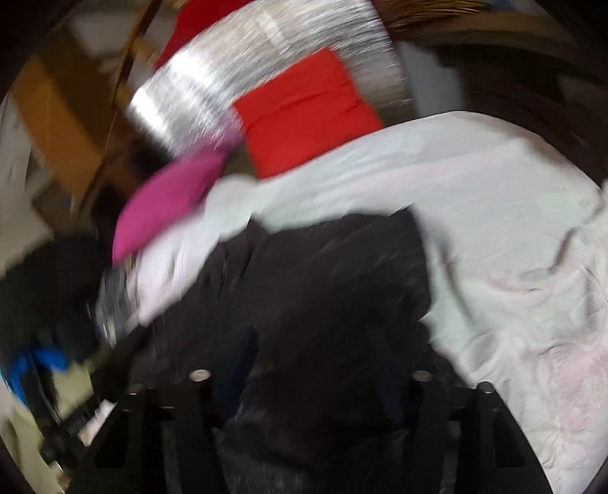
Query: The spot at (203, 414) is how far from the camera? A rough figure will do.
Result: 56 mm
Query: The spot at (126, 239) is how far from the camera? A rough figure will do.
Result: 530 mm
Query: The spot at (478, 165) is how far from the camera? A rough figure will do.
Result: 254 mm
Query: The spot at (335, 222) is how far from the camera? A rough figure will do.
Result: 297 mm
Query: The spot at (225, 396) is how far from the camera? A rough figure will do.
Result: 70 mm
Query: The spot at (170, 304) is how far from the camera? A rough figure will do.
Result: 389 mm
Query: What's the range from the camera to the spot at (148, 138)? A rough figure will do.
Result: 720 mm
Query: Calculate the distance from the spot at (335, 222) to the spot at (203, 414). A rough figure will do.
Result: 271 mm
